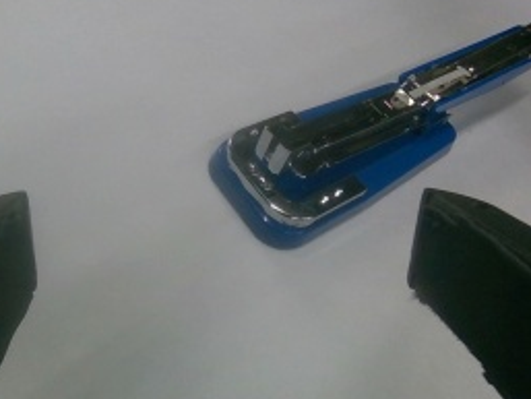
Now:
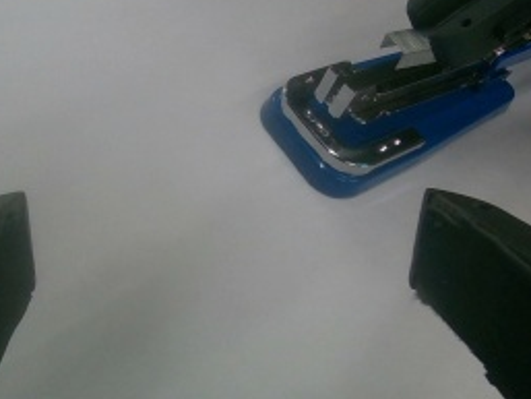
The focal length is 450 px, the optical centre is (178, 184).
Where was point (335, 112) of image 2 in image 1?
[274, 168]
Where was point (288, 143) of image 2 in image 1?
[234, 196]
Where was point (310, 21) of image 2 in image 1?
[261, 68]
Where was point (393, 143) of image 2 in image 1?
[334, 194]
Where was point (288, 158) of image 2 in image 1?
[235, 209]
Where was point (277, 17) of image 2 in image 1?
[229, 65]
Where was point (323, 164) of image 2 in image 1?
[267, 217]
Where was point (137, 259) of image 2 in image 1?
[81, 322]
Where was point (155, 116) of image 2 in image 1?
[105, 173]
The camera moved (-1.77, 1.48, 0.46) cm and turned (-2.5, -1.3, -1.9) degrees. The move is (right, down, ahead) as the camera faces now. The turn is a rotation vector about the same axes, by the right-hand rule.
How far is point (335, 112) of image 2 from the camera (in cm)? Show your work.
Match in image 1: (274, 168)
Lens distortion: small
Without the rotation = (274, 168) rotated by (2.5, 1.3, 1.9) degrees = (286, 152)
Parallax in x = 286 − 335 = -49 px
Pixels from centre = 286 − 178 = 108 px
Depth = (focal length × move right − pixels from centre × move ahead) / parallax = (450 × (-1.77) − 108 × 0.46) / (-49) = (-796.5 − 49.68) / (-49) = -846.18 / (-49) = 17.3 cm
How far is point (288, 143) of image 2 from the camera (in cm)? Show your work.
Match in image 1: (234, 196)
Lens distortion: small
Without the rotation = (234, 196) rotated by (2.5, 1.3, 1.9) degrees = (244, 178)
Parallax in x = 244 − 288 = -44 px
Pixels from centre = 244 − 178 = 66 px
Depth = (focal length × move right − pixels from centre × move ahead) / parallax = (450 × (-1.77) − 66 × 0.46) / (-44) = (-796.5 − 30.36) / (-44) = -826.86 / (-44) = 18.8 cm
